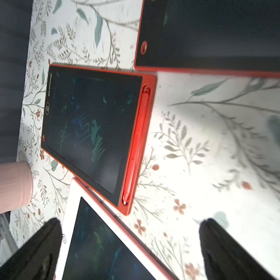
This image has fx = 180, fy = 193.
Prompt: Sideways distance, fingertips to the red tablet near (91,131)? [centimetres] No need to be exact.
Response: left by 6 centimetres

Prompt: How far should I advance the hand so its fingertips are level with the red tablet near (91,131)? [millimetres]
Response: 143 millimetres

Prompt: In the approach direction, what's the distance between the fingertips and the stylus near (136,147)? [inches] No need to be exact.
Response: 4 inches

